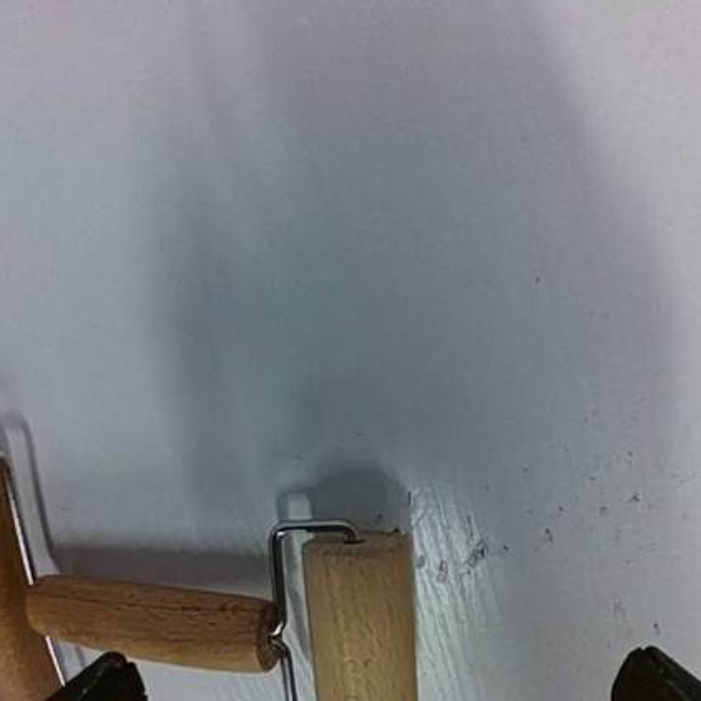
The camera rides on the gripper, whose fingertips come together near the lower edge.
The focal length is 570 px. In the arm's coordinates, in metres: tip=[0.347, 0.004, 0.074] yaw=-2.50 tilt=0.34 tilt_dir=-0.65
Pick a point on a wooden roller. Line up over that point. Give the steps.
Wooden roller: at (166, 620)
Where the gripper would land: (414, 563)
Offset right in the image: about -0.075 m
Offset up in the image: about -0.023 m
Image right, in the arm's axes = (cos(yaw), sin(yaw)) = (cos(-2.50), sin(-2.50)) = (-0.801, -0.598)
Image up, in the arm's axes = (-sin(yaw), cos(yaw)) = (0.598, -0.801)
Move = offset right * image right + offset up * image up = -0.075 * (-0.801, -0.598) + (-0.023) * (0.598, -0.801) = (0.046, 0.063) m
Target = tip + move = (0.347, 0.004) + (0.046, 0.063) = (0.393, 0.067) m
Distance to move = sqrt(0.046^2 + 0.063^2) = 0.078 m
Lined up before the move (within 0.02 m)? 0.078 >= 0.02, so no
